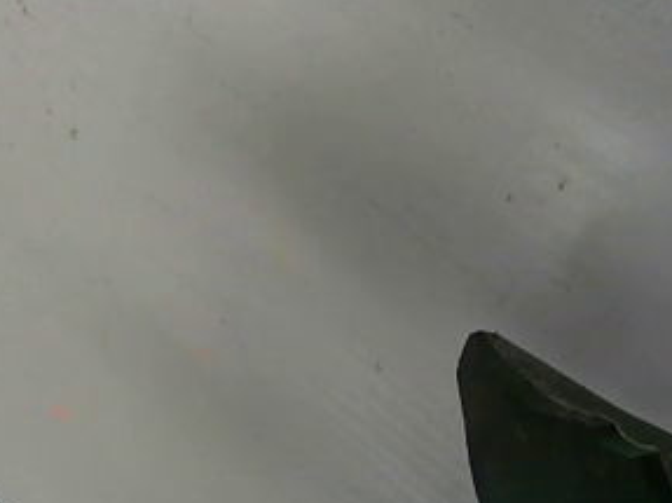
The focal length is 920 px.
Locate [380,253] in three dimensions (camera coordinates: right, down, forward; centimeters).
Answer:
(0.9, 0.0, 19.5)

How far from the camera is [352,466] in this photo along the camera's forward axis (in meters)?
0.215

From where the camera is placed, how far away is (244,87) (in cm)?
19.9

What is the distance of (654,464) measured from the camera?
9.6cm

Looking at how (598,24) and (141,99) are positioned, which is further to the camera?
(141,99)

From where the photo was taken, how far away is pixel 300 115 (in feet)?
0.637

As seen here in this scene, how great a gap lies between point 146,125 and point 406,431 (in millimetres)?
93

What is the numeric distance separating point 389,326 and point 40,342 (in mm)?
111

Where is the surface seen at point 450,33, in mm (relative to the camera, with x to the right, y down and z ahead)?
(21, -41, 174)

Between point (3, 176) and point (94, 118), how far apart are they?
4.0 cm

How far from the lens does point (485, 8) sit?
0.170 m

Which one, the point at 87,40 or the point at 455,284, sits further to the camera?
the point at 87,40

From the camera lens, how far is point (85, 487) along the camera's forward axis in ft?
0.869

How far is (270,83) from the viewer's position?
0.642ft

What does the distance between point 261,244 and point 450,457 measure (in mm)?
63

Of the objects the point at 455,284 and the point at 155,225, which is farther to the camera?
the point at 155,225

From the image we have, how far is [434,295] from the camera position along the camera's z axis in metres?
0.192

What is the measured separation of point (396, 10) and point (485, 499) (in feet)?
0.302

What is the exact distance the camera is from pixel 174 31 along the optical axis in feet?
0.666

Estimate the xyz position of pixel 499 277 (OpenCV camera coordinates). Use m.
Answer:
(0.032, 0.005, 0.184)

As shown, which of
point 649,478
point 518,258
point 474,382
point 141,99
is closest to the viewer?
point 649,478

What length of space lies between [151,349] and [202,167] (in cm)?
5.4

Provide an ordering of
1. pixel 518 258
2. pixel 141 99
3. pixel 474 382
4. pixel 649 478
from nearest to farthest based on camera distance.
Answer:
pixel 649 478, pixel 474 382, pixel 518 258, pixel 141 99
